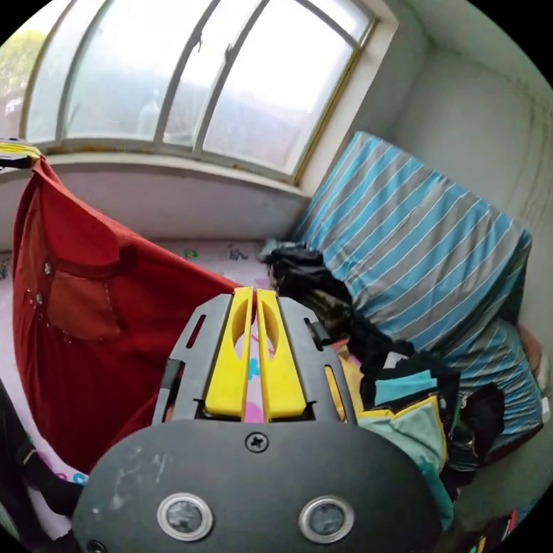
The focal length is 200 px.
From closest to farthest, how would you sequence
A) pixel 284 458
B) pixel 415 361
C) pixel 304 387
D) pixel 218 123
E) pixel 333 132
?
pixel 284 458
pixel 304 387
pixel 415 361
pixel 218 123
pixel 333 132

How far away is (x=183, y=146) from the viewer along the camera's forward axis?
915 millimetres

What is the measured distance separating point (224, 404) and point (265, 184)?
124.9 cm

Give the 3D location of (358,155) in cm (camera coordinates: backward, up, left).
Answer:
(-105.0, 73.5, -51.0)

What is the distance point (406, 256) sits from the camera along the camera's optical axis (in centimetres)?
88.3

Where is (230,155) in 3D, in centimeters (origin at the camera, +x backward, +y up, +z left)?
(-110.9, 76.3, 27.1)

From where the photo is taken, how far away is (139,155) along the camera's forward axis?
2.432 ft

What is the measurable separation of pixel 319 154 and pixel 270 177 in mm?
416

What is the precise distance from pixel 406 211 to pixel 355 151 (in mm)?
504

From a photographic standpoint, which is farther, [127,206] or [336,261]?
[336,261]

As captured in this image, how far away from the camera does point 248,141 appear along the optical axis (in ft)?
3.67

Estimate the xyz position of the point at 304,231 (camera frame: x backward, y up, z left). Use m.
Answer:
(-1.434, 0.326, -0.209)

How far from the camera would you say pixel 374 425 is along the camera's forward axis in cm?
47.9

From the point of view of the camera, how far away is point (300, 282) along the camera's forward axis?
91.4 centimetres

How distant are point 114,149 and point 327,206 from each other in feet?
4.21

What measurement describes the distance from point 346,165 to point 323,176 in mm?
206

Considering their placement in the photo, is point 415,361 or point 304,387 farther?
point 415,361

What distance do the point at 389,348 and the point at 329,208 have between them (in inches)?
35.05

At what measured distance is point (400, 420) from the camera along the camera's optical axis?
1.483 feet

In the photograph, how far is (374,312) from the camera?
1.00 metres

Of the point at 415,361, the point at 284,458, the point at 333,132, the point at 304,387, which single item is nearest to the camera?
the point at 284,458

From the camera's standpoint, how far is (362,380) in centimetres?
75.5

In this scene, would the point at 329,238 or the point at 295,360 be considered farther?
the point at 329,238
